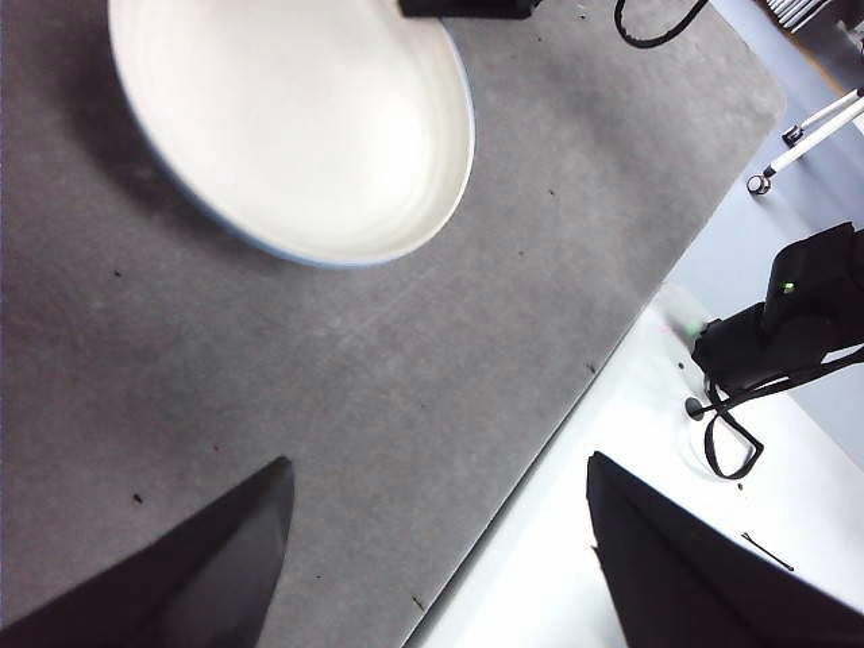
The forward distance from the fingertips along the tool axis to the blue plate @ <321, 261> is 25 cm.
Along the camera's viewing axis, the white plate @ <292, 123> is 42 cm out.
Only counting the approach direction, the green light @ <789, 288> is forward of the fingertip plane by 35 cm.
The blue plate @ <321, 261> lies to the gripper's left.
